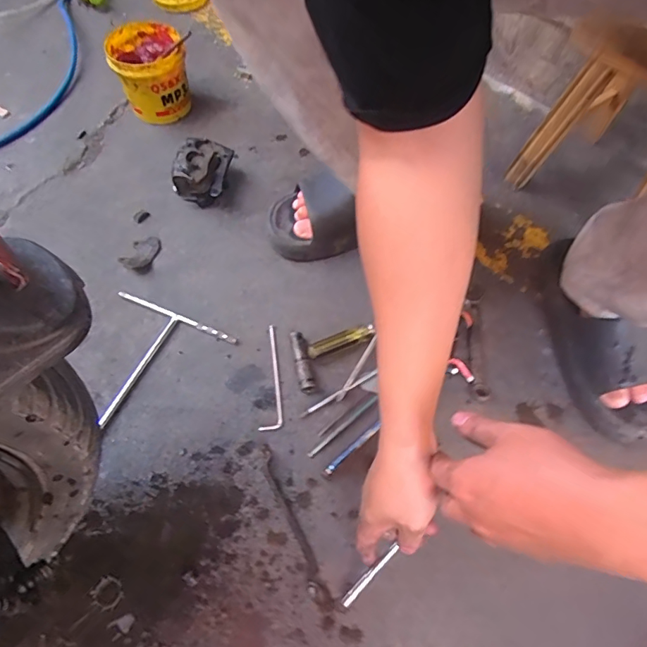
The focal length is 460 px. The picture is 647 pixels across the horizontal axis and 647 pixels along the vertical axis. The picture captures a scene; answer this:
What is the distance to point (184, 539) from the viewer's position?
1.589 feet

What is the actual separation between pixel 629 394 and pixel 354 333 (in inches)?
12.94

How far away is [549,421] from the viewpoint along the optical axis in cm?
55.7

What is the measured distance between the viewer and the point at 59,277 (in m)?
0.281

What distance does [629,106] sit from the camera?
2.412 feet

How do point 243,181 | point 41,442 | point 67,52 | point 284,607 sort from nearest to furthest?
point 41,442, point 284,607, point 243,181, point 67,52

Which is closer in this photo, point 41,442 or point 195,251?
point 41,442

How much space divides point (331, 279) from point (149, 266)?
0.258 m

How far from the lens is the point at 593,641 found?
44.5 centimetres

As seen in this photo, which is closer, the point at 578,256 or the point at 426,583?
the point at 426,583

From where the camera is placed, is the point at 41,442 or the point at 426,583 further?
the point at 426,583

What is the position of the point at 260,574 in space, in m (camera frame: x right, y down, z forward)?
(-0.064, 0.255, 0.468)

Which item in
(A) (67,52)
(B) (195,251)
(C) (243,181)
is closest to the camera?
(B) (195,251)

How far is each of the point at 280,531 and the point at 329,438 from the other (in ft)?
0.366

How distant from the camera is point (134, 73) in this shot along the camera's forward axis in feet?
2.367

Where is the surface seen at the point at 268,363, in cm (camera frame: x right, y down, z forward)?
(-7.1, 5.1, 58.8)

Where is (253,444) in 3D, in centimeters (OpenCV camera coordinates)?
(-8.1, 14.0, 53.6)

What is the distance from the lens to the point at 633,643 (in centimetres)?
44.2

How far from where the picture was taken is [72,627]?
44.3 centimetres

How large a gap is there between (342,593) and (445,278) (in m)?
0.331

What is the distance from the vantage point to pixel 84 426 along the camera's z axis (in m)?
0.339

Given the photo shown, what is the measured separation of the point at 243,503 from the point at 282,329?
8.57 inches

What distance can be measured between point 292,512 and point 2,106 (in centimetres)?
85.6
